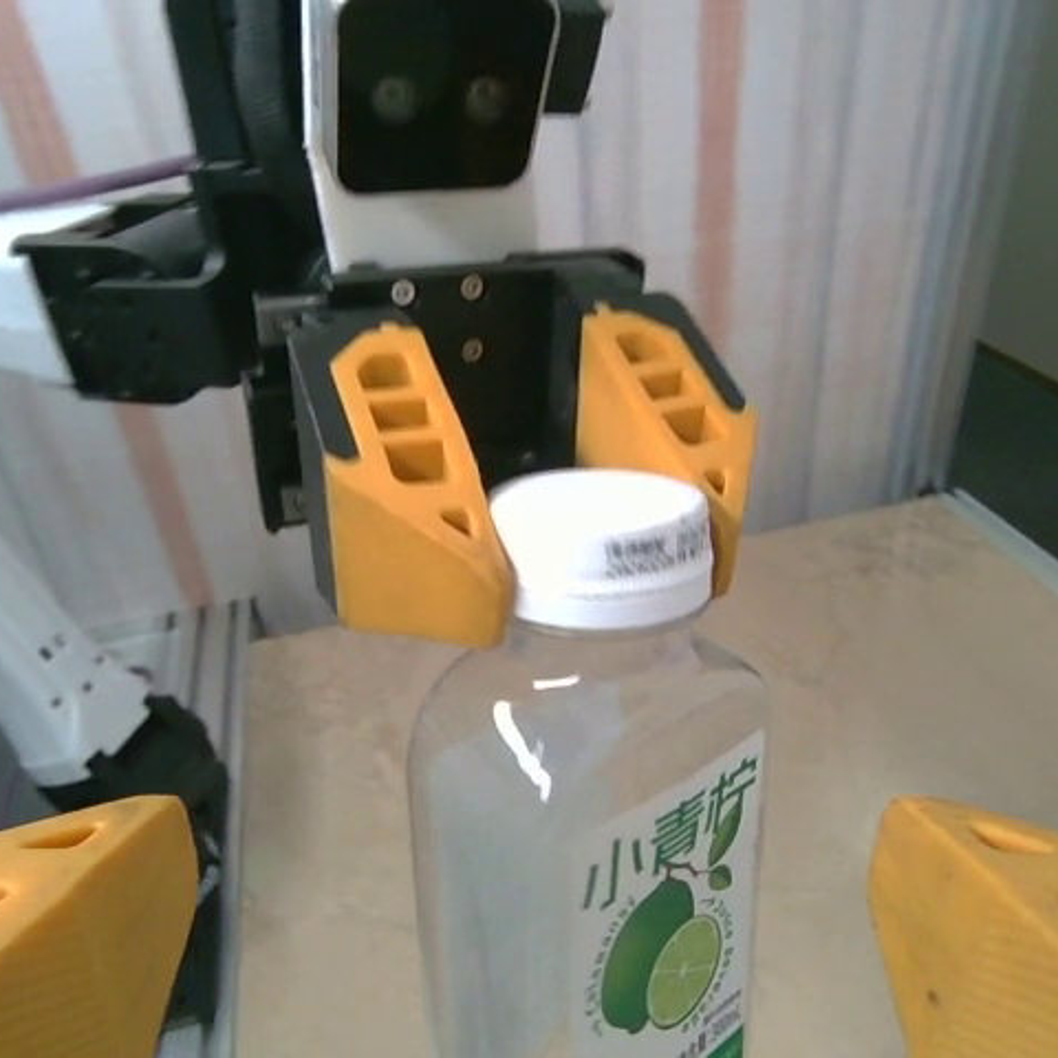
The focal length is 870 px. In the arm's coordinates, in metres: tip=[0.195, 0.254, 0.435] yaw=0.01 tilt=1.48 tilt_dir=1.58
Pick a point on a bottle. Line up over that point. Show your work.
Bottle: pixel (587, 858)
Spot straight below the gripper: below the image
Error right in the image ≈ 0.007 m
Error up in the image ≈ 0.030 m
Image right, in the arm's axes = (cos(yaw), sin(yaw)) = (cos(0.01), sin(0.01)) = (1.000, 0.010)
Image up, in the arm's axes = (-sin(yaw), cos(yaw)) = (-0.010, 1.000)
Move = error right × image right + error up × image up = 0.007 × (1.000, 0.010) + 0.030 × (-0.010, 1.000) = (0.007, 0.030) m
New position = tip + move = (0.195, 0.254) + (0.007, 0.030) = (0.202, 0.284) m
Length of the move = √(0.007² + 0.030²) = 0.031 m
Already lined up (within 0.02 m)? 0.031 ≥ 0.02, so no
